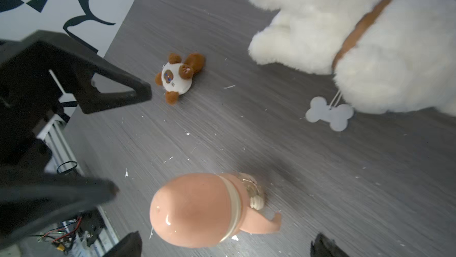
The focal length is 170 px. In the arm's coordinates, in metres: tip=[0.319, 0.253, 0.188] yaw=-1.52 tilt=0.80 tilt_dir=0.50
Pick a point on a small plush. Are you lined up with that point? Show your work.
Small plush: at (178, 77)
Where the gripper would land if lowered vertically: (282, 209)
Error right in the picture ~ -0.173 m
Error up in the picture ~ 0.219 m
Picture right, in the arm's axes = (cos(yaw), sin(yaw)) = (cos(-1.52), sin(-1.52)) = (0.051, -0.999)
Picture up, in the arm's axes = (-sin(yaw), cos(yaw)) = (0.999, 0.051)
Move = error right * picture right + error up * picture up = -0.173 * (0.051, -0.999) + 0.219 * (0.999, 0.051) = (0.210, 0.184) m
Goal = tip + move = (0.319, 0.253) + (0.210, 0.184) = (0.529, 0.437) m
Distance to move = sqrt(0.210**2 + 0.184**2) = 0.279 m
Lined up (within 0.02 m)? 0.279 >= 0.02, so no
